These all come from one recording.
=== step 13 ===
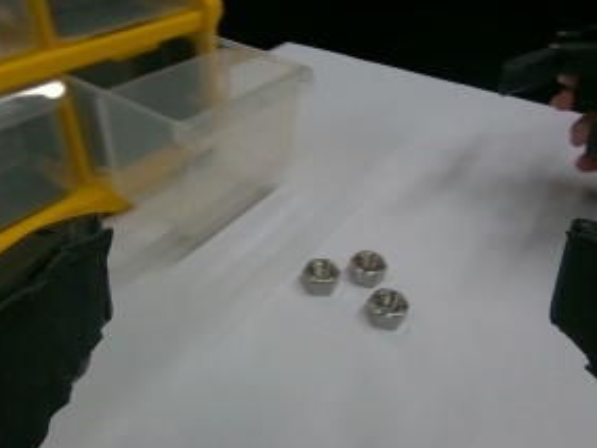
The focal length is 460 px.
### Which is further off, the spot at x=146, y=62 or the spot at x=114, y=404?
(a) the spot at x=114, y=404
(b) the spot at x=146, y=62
b

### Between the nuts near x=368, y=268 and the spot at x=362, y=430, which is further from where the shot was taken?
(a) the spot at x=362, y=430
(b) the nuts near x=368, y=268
b

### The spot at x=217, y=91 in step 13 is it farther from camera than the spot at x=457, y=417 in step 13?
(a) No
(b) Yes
b

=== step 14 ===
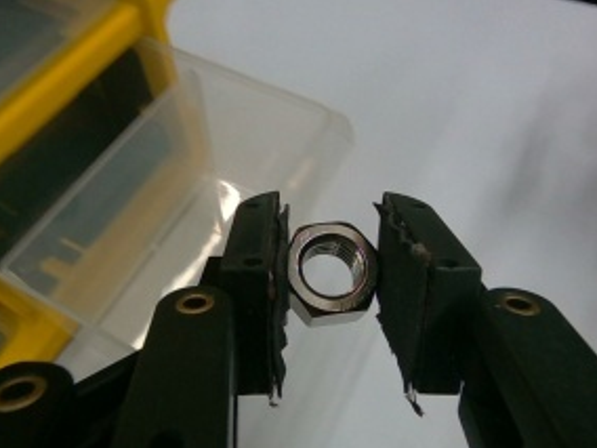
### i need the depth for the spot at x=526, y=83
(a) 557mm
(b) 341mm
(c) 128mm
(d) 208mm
b

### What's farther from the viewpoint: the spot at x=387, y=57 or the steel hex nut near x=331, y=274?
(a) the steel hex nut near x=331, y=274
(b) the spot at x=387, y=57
b

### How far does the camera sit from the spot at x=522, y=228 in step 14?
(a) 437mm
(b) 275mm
b

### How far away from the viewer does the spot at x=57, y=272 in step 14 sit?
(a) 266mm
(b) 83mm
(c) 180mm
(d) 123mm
c

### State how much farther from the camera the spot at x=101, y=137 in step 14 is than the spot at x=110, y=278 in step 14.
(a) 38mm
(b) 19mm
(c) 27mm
a

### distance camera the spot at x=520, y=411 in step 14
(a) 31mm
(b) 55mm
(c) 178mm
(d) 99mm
b

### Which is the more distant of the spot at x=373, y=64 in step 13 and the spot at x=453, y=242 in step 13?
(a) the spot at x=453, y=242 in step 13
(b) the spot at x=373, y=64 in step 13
b

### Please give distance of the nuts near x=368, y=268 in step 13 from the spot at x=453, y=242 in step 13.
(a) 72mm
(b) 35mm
a

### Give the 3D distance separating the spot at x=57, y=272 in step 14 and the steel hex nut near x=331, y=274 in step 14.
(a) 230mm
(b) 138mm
b

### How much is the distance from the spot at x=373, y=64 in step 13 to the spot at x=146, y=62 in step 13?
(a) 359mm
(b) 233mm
a

